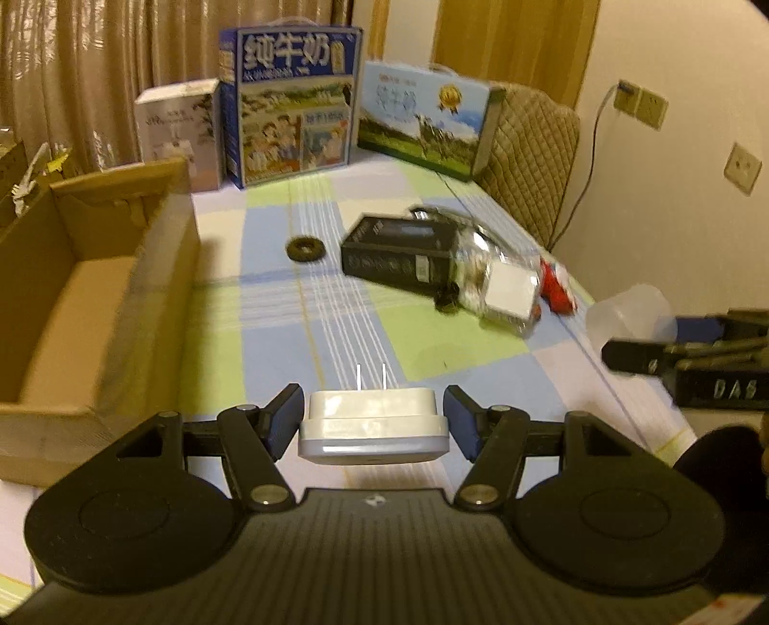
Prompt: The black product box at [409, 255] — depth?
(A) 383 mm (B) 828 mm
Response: A

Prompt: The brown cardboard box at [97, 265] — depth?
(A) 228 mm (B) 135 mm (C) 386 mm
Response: C

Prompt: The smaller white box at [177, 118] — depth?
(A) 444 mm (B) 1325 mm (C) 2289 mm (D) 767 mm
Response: A

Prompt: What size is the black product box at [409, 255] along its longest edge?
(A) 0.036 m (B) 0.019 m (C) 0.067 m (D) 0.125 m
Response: D

